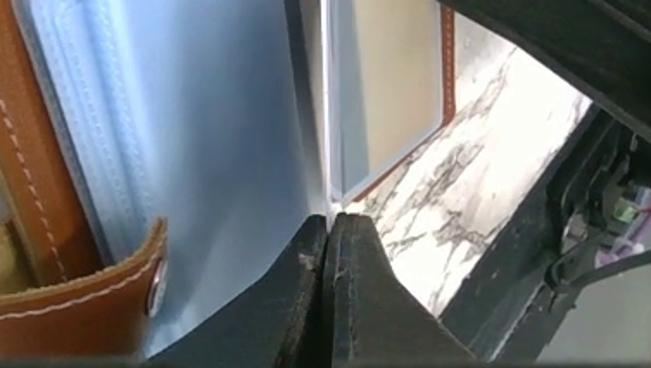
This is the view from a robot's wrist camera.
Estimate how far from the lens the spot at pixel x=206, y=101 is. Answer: 142 millimeters
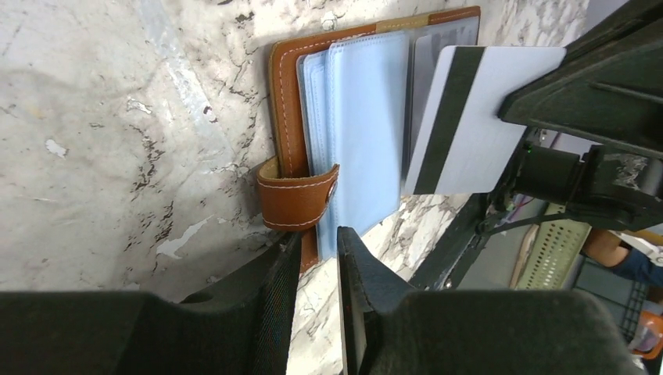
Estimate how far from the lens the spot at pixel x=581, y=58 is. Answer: 141 millimeters
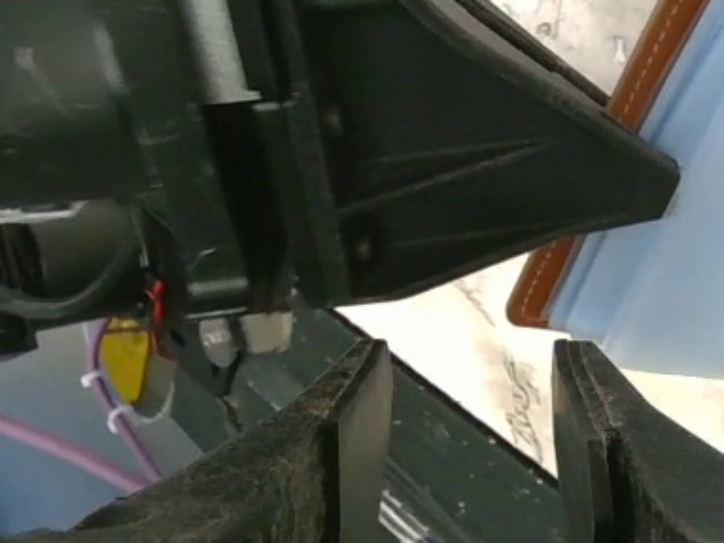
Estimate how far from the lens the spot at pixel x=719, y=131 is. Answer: 168 millimeters
